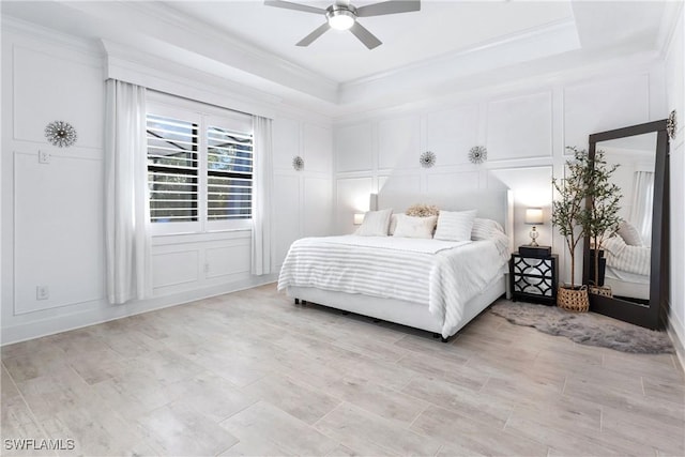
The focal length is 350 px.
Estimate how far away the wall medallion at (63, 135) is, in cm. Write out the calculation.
Edges: (44, 133), (77, 134)
Actual size: about 30.6 cm
Size in the image = sqrt((77 - 44)^2 + (134 - 133)^2) = 33 px
Depth = focal length * actual size / size in the image = 350 * 30.6 / 33 = 324.5 cm
